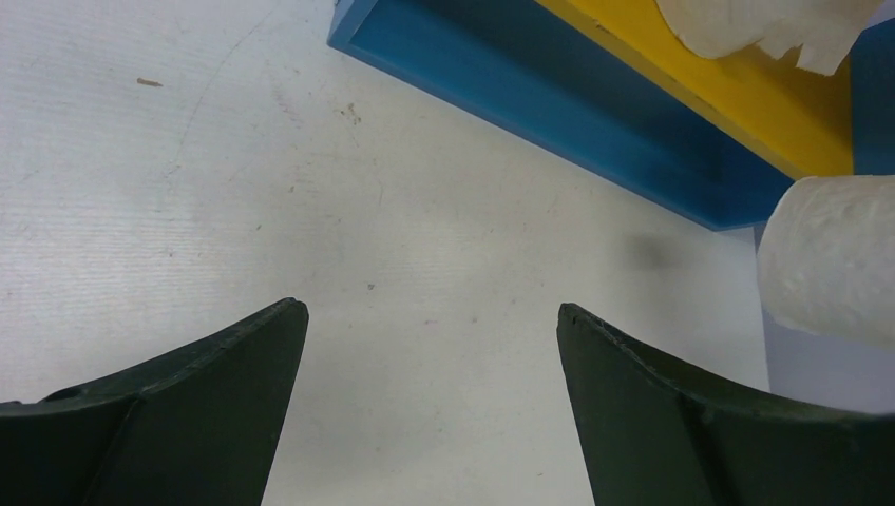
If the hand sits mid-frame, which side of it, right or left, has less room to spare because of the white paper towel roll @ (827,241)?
right
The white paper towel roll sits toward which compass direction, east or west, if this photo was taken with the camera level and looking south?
west
